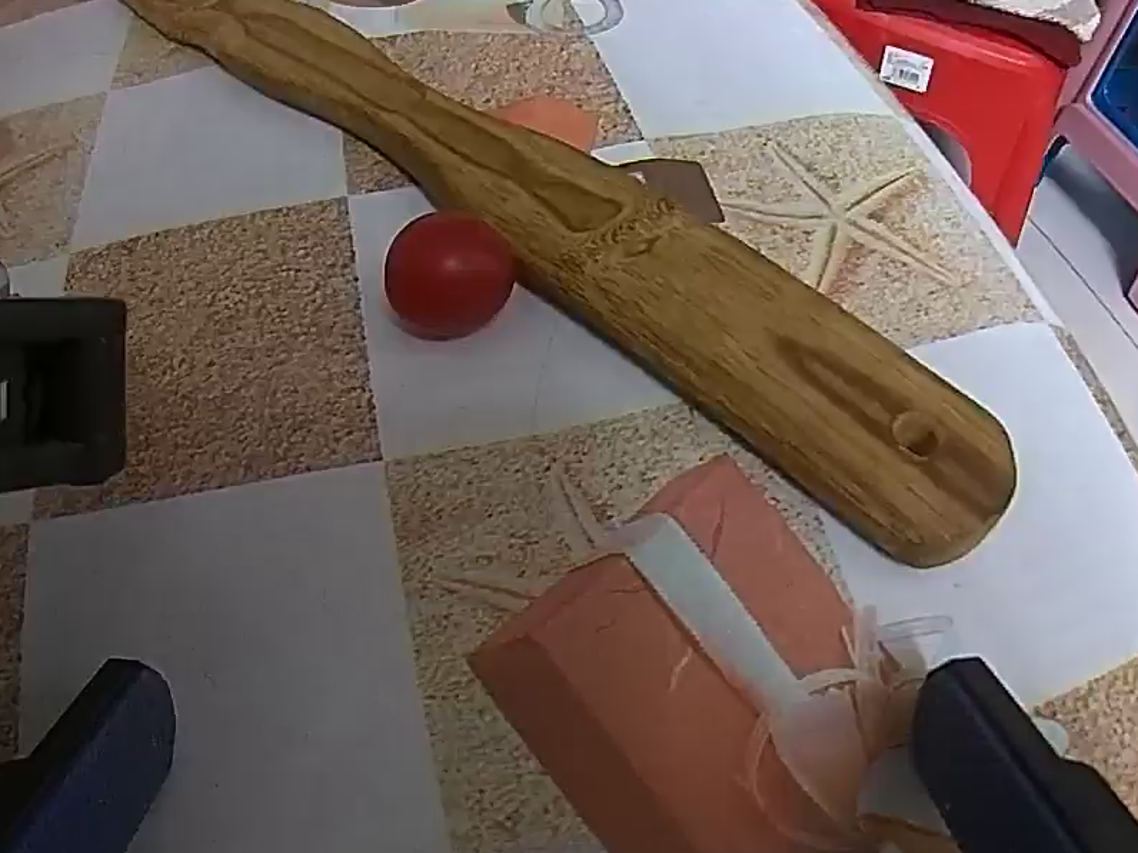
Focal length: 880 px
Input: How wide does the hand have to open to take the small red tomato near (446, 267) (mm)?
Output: Roughly 22 mm.
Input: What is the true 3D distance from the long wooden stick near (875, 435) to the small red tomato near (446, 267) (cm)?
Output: Around 7.2 cm, point to point.
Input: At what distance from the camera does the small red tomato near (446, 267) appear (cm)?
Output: Roughly 14.1 cm.
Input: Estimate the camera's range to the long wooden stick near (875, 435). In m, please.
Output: That's 0.125 m.
